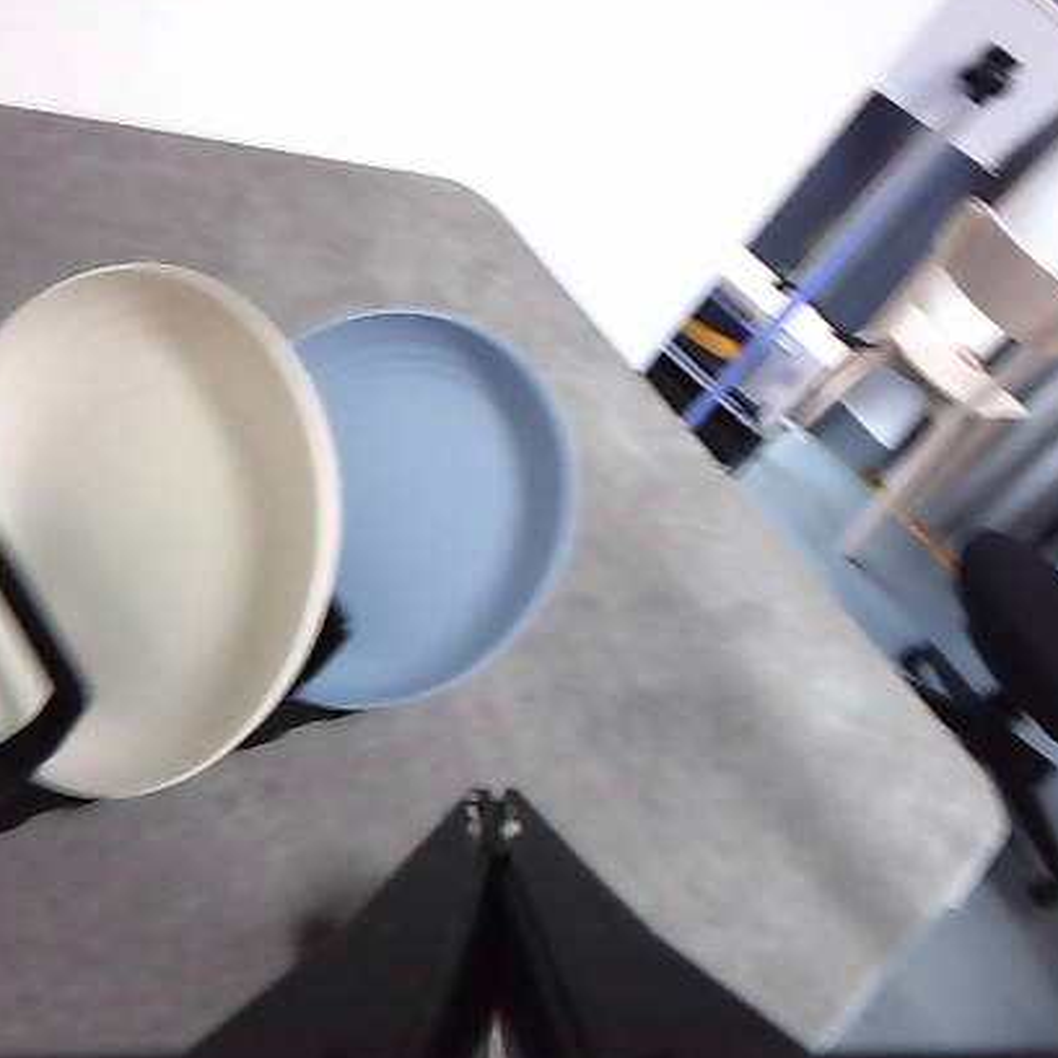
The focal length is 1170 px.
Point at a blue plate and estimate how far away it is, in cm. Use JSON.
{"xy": [457, 481], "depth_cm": 57.8}
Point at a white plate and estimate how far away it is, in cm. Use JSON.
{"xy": [146, 429], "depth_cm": 47.0}
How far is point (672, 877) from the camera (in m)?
0.66
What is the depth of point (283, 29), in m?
0.87
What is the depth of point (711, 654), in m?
0.84
